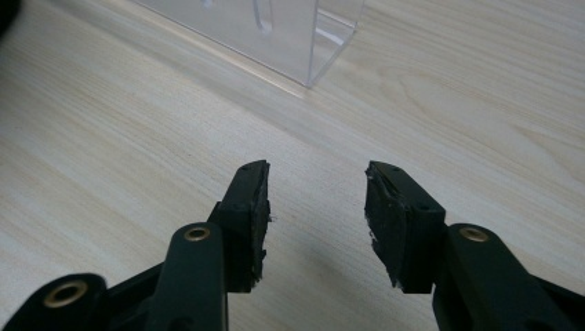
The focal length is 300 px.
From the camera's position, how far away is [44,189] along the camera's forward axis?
0.14 meters

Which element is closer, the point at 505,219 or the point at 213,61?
the point at 505,219

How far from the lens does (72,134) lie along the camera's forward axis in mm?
159

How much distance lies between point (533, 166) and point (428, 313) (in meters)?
0.10

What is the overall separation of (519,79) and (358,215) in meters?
0.14

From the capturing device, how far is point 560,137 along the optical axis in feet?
0.56

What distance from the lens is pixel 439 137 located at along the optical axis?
16.6cm

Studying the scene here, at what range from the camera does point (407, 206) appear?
0.07 m

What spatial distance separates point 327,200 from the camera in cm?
14.7

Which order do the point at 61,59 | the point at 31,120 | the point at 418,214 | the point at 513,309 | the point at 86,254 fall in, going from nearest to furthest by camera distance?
the point at 513,309 < the point at 418,214 < the point at 86,254 < the point at 31,120 < the point at 61,59

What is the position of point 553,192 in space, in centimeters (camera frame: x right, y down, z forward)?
(13.5, 1.4, 15.4)

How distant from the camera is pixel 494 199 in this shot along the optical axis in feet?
0.49

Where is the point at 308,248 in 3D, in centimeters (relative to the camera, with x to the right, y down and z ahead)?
(0.7, 3.8, 13.7)

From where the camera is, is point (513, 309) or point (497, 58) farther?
point (497, 58)

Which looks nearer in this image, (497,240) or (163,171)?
(497,240)

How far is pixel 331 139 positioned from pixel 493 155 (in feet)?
0.29

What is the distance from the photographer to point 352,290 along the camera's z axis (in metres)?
0.13

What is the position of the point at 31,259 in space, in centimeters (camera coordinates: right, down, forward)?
(-11.4, 4.1, 13.0)

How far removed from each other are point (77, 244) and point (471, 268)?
152mm

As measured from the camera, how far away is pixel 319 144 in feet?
0.53

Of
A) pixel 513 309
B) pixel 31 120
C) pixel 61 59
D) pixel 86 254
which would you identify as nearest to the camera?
pixel 513 309

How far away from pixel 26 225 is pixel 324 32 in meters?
0.20

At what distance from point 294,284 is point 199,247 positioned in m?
0.08
